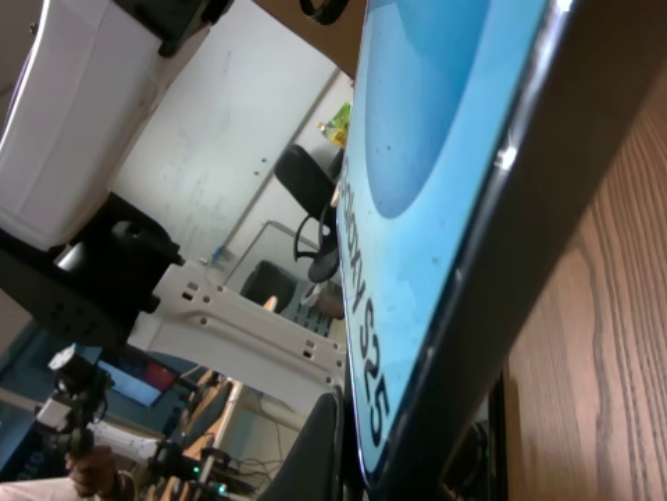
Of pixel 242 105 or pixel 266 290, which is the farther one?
pixel 266 290

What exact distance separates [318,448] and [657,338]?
15.36 inches

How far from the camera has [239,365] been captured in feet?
1.193

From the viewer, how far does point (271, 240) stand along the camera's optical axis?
10.859 ft

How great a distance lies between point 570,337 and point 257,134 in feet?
8.406

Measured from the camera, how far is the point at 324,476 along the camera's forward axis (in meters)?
0.062

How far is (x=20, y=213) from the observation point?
27.9cm

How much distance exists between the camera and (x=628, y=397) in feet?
1.144

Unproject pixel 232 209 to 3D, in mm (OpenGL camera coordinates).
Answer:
(-695, 285, -3182)

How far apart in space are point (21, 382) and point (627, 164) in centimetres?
443.1

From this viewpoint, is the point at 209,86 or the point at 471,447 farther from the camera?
the point at 209,86

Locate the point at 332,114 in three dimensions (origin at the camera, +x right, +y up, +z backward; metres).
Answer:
(0.000, 0.788, -2.622)

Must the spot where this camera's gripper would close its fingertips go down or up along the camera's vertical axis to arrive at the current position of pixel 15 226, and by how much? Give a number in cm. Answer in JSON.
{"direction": "up", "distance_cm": 5.0}

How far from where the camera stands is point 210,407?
168.5 cm

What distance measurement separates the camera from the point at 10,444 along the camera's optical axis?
3551mm

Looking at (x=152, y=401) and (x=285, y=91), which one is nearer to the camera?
(x=152, y=401)

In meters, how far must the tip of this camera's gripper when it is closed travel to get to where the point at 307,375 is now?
0.288

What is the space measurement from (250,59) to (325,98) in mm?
453

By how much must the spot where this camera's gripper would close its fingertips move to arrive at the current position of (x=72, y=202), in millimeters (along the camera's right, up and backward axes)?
(-162, 63, -184)

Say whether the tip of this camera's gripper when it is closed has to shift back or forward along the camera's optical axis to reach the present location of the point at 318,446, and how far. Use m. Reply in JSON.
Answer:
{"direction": "back", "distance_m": 0.025}

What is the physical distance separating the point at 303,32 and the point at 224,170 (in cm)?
239.9

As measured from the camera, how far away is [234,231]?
331.5 centimetres

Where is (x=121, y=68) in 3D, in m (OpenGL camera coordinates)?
(-0.101, 0.087, -0.220)

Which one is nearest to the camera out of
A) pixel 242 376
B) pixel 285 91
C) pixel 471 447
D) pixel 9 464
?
pixel 242 376

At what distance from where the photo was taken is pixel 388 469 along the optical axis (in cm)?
6.1

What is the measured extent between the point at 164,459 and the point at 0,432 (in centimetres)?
307.6

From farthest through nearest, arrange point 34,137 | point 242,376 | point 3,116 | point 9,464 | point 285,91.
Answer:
point 9,464 → point 3,116 → point 285,91 → point 242,376 → point 34,137
